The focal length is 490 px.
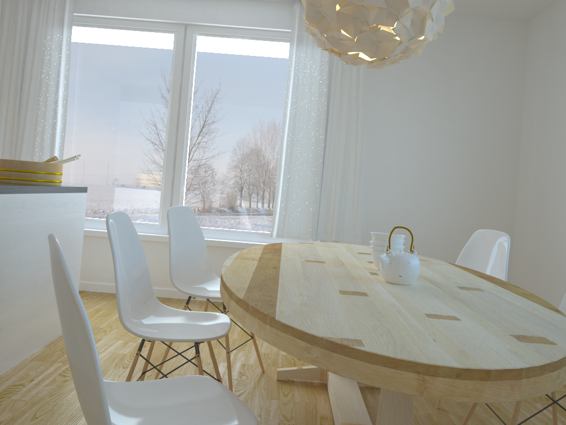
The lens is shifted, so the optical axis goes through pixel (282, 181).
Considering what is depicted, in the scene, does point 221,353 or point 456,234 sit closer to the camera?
point 221,353

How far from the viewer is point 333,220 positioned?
425 centimetres

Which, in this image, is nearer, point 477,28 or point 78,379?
point 78,379

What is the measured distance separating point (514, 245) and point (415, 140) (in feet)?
4.12

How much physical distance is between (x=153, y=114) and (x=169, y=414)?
11.7ft

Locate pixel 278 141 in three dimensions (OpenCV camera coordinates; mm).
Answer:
(-43, -366, 4454)

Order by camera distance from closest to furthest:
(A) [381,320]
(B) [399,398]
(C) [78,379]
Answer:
1. (C) [78,379]
2. (A) [381,320]
3. (B) [399,398]

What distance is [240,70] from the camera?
4.47 meters

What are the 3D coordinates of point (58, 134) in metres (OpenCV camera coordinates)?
(-1.98, -0.41, 4.33)

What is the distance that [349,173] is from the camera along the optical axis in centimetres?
428

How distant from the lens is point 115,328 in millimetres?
3338

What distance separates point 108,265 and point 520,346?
12.7 ft

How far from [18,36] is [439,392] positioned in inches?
182

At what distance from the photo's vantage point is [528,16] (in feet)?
14.0

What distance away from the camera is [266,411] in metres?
2.28

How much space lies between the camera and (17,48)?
171 inches

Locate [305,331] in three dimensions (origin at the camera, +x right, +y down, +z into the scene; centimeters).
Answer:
(5, 34, 110)

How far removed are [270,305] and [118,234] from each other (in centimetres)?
89

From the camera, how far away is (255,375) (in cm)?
271

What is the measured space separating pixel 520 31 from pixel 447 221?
1811 millimetres

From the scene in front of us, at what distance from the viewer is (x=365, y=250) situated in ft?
9.28

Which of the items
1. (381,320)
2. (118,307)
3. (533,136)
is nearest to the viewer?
(381,320)

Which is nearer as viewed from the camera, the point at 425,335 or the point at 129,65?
the point at 425,335
